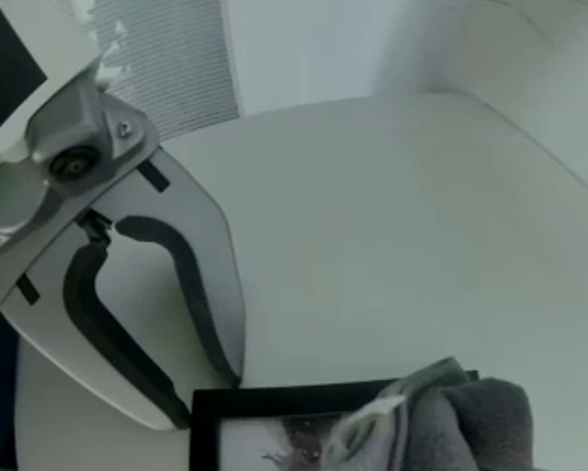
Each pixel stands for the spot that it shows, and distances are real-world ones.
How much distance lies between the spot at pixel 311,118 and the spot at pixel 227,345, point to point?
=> Approx. 30.0 cm
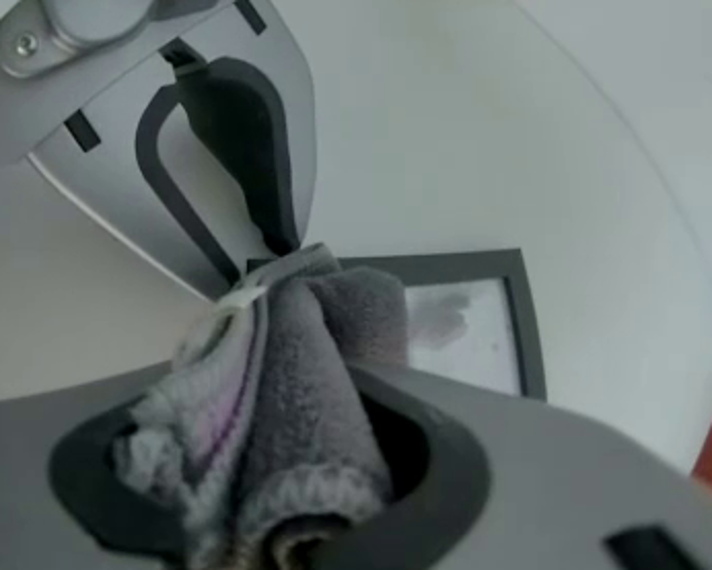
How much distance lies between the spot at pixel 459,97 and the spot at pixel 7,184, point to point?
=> Approx. 33.3 cm
